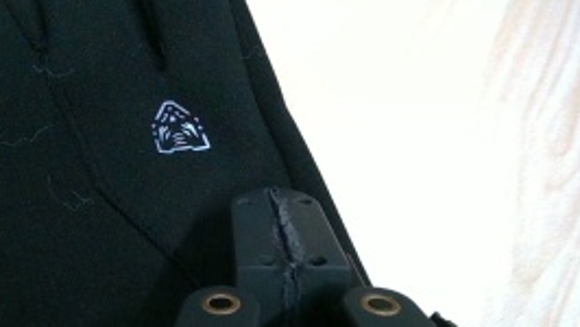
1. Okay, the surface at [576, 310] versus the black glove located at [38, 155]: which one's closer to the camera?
Of the black glove located at [38, 155] and the surface at [576, 310], the one nearer the lens is the black glove located at [38, 155].
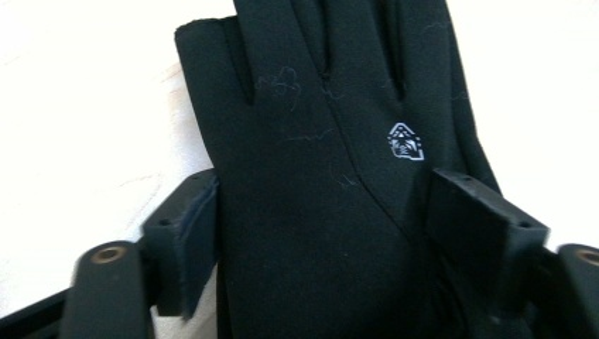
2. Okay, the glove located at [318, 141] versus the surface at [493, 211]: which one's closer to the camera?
Of the surface at [493, 211] and the glove located at [318, 141], the one nearer the lens is the surface at [493, 211].
